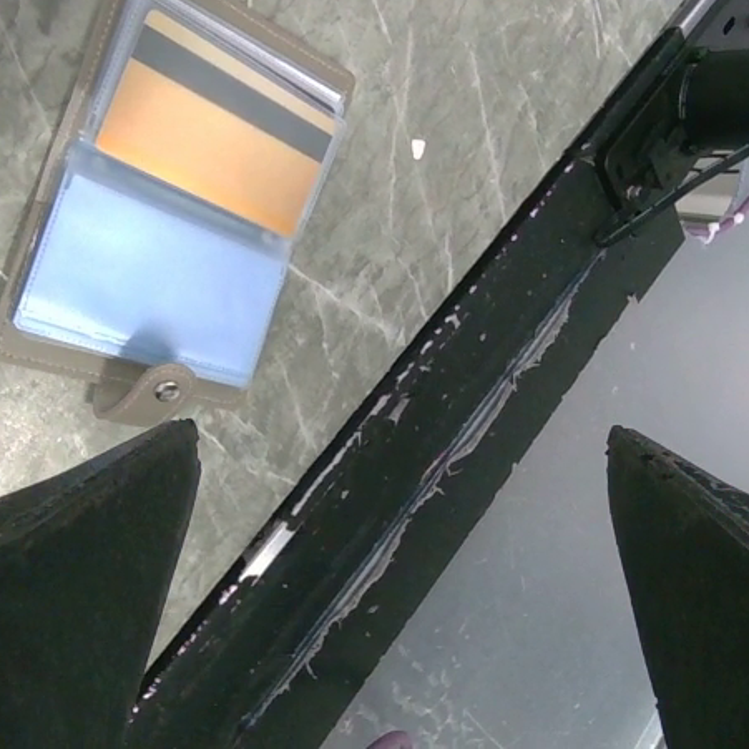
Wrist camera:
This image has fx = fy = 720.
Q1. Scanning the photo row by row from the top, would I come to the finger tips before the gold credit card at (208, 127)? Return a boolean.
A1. false

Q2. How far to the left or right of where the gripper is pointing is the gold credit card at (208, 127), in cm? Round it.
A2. 8 to the left

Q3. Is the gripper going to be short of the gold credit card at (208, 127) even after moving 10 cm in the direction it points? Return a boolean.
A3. true

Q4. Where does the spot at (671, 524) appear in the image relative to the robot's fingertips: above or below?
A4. below

